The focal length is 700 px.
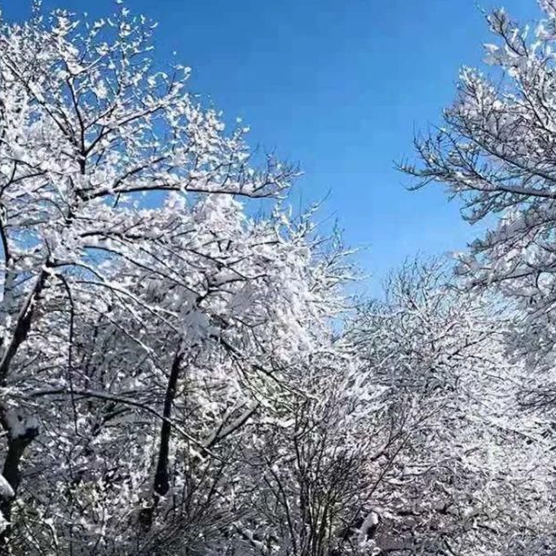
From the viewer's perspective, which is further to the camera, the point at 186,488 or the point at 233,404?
the point at 233,404

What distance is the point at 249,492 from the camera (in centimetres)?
920

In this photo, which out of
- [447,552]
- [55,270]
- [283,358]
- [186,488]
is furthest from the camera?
[447,552]

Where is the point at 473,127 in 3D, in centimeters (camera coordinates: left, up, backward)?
(-215, 164, -785)

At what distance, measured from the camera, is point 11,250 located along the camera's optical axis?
261 inches

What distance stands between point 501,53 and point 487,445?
27.6ft

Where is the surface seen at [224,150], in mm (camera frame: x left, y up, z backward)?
(594, 1410, -7971)

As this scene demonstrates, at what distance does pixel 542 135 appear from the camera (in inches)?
287

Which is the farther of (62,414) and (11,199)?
(62,414)

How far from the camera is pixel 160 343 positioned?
884cm

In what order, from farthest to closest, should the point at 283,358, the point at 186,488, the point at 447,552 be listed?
the point at 447,552 → the point at 283,358 → the point at 186,488

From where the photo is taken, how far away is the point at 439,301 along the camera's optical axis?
18010 millimetres

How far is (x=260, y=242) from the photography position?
7.58 m

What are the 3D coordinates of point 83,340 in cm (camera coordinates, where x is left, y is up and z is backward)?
(252, -82, -909)

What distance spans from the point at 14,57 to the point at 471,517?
1152 cm

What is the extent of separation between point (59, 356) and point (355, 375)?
15.1 ft

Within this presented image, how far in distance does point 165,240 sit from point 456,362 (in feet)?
35.2

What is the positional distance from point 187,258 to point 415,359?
33.2 ft

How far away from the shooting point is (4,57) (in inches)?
290

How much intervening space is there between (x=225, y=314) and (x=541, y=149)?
373 cm

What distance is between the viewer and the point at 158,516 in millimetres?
7495

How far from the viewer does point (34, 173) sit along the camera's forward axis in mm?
6477

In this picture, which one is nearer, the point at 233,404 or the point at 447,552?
the point at 233,404
